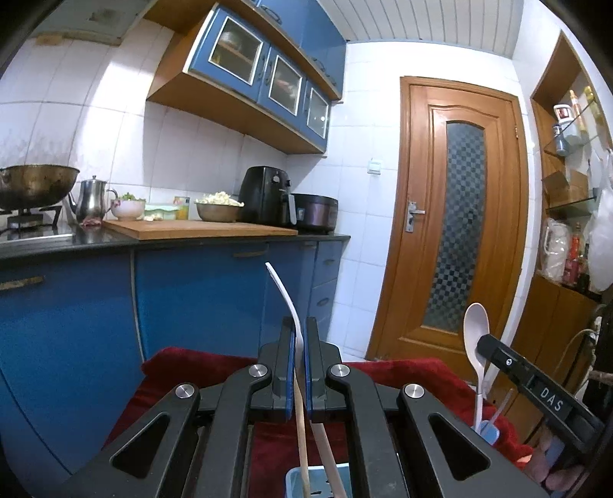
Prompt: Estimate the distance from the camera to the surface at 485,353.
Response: Approximately 0.14 m.

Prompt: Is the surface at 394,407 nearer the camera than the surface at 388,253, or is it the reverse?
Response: The surface at 394,407.

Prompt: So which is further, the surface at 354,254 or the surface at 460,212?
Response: The surface at 354,254.

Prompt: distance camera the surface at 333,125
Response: Approximately 1.41 m.

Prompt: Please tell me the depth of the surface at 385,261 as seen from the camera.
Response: Approximately 1.37 m.

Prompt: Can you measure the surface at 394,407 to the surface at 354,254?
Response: Approximately 1.42 m.

